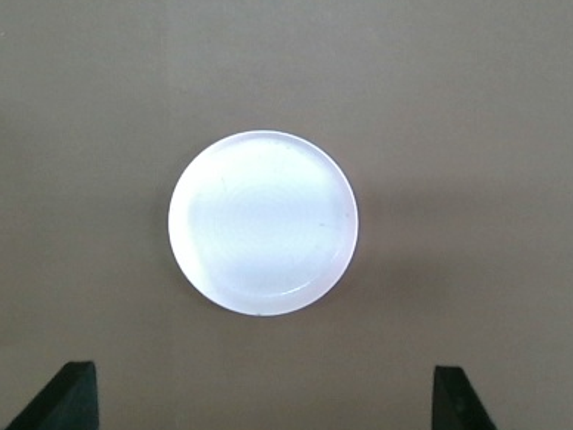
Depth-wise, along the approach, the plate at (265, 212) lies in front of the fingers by 41.0 cm.
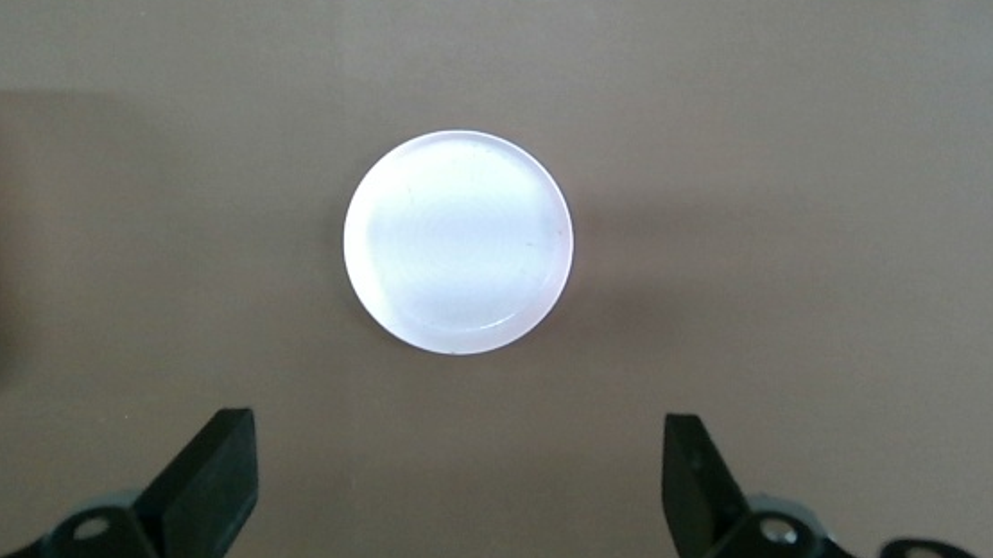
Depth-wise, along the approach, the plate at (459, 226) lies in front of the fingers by 41.1 cm.
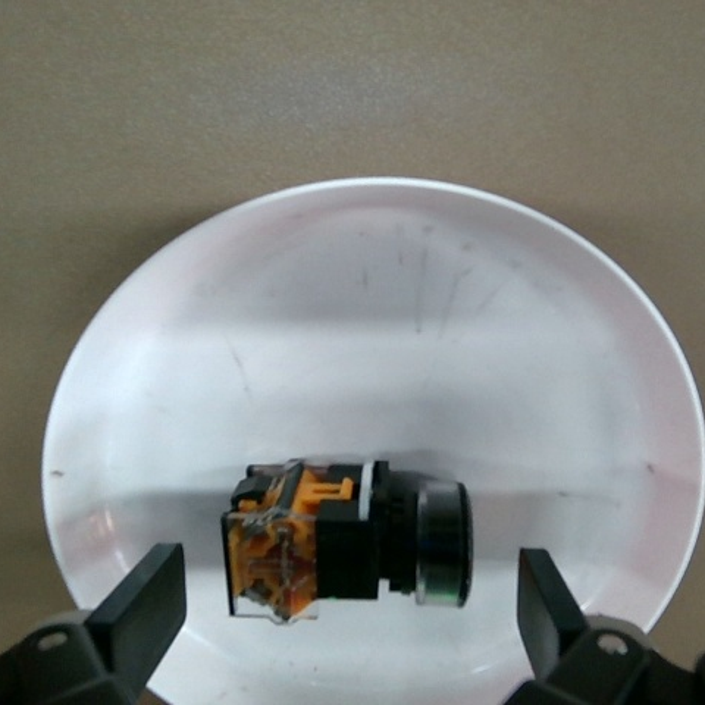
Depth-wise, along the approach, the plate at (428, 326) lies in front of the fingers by 0.5 cm.
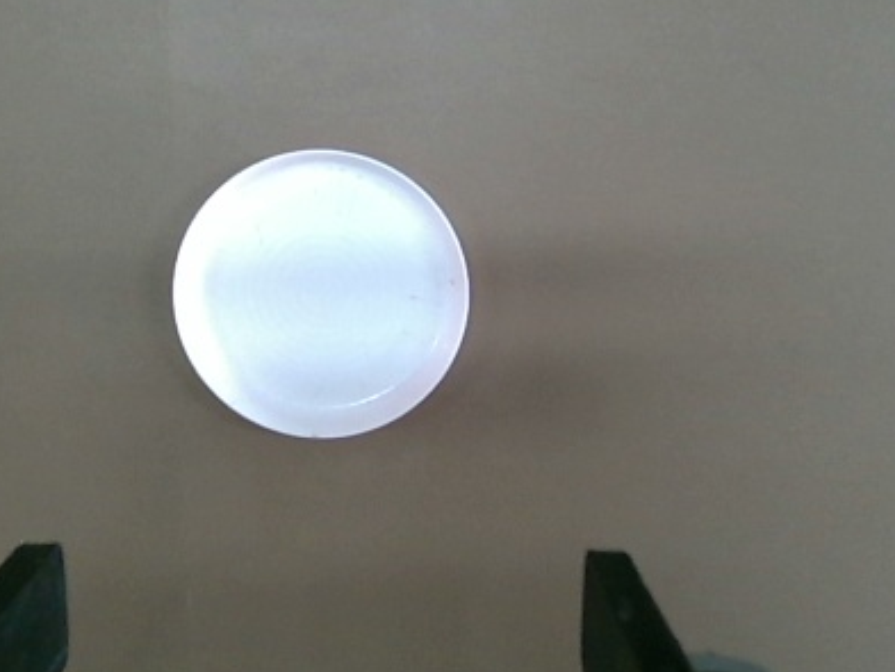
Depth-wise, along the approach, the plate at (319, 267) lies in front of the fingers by 40.5 cm.
